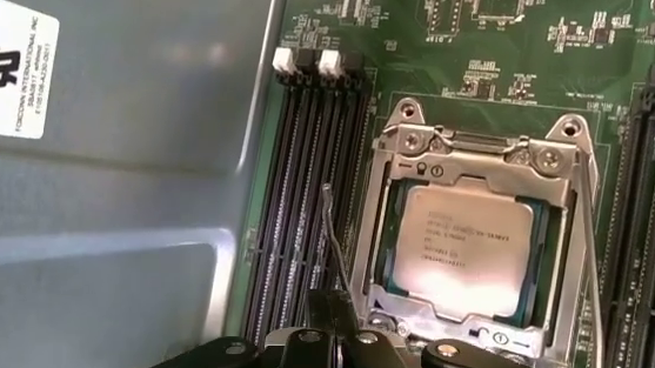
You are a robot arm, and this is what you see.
Input: Estimate the cpu at (463, 246)'s real width, not how big it looks in the image. Measure in centimetres.
Output: ~4.3 cm.
Input: In the actual world, the cpu at (463, 246) is how far from the green motherboard at (482, 4) in centimetres?
Output: ~8.9 cm.
